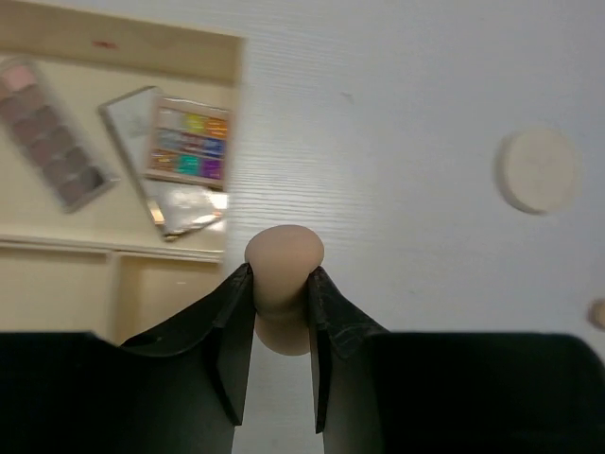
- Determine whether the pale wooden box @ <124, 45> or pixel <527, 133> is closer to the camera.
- The pale wooden box @ <124, 45>
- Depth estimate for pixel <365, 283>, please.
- 35.2 cm
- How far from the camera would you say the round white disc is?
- 37.5 cm
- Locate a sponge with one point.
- <284, 257>
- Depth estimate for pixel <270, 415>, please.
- 33.3 cm
